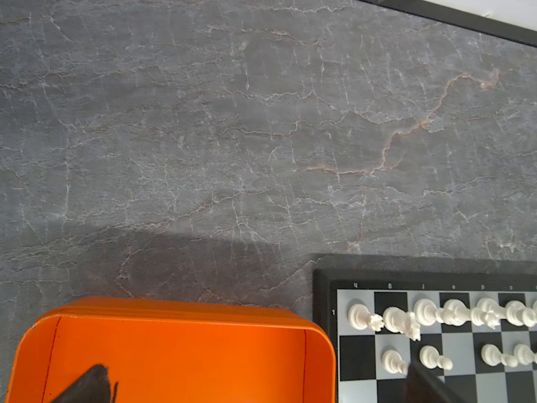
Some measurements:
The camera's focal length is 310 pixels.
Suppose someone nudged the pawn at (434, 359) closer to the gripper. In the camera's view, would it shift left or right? left
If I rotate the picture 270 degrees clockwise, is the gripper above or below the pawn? below
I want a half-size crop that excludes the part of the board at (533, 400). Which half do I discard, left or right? right
